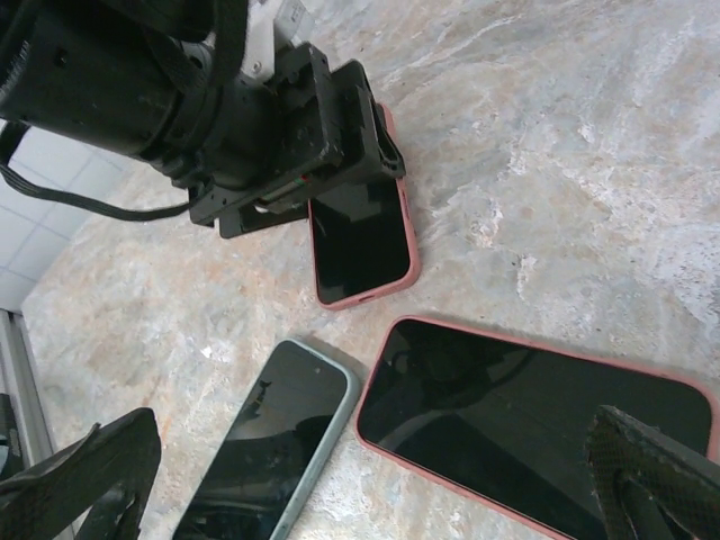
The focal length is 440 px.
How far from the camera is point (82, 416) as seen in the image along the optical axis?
0.399 metres

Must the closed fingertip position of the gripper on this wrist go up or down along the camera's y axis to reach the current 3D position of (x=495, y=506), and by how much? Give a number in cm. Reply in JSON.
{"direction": "down", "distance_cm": 6.4}

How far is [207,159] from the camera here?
0.191 metres

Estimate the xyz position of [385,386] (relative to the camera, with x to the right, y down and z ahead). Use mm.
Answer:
(11, 62, 234)

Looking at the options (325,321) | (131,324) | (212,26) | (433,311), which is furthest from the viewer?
(131,324)

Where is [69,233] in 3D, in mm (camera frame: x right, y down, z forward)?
(-458, -58, 676)

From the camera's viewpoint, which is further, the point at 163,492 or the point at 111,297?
the point at 111,297

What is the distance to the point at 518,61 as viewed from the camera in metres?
0.308

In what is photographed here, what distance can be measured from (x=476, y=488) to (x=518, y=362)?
58mm

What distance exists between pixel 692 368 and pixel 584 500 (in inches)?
2.71

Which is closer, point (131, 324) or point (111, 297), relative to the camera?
point (131, 324)

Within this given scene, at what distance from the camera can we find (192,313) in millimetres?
379

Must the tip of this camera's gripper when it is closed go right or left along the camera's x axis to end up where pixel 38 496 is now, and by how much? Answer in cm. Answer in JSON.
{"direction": "left", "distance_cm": 4.9}

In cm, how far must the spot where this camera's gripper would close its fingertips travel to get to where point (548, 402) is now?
12.4

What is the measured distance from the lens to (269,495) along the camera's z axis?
244 mm

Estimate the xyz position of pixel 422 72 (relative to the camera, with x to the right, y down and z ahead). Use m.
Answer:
(0.048, -0.163, 0.361)

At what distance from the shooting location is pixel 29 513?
0.061m

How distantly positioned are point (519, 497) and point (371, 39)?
409 mm

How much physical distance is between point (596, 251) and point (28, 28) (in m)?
0.242

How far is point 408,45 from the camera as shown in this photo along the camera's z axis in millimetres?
389

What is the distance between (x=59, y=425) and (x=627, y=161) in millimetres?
510

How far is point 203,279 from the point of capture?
395mm

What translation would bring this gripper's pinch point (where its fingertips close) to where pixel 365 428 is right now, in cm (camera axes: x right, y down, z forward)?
(-0.2, 4.7, 13.4)

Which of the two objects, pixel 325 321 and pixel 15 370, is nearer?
pixel 325 321

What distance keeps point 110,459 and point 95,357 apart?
425 millimetres

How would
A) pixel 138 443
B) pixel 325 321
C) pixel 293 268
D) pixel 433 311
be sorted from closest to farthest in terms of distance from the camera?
1. pixel 138 443
2. pixel 433 311
3. pixel 325 321
4. pixel 293 268

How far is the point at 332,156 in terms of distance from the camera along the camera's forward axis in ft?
0.661
